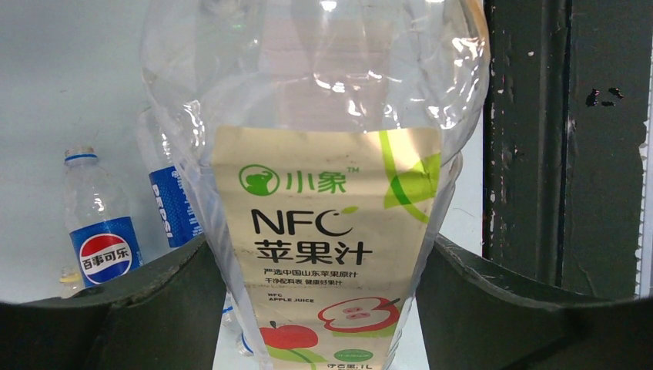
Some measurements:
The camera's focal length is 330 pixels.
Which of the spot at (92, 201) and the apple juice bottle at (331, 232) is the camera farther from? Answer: The spot at (92, 201).
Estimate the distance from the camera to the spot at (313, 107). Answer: ~7.2 cm.
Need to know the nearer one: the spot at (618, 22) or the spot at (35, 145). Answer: The spot at (618, 22).
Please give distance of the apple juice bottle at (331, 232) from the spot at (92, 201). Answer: ~37.1 cm.
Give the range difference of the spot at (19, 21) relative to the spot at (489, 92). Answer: ~9.4 cm.
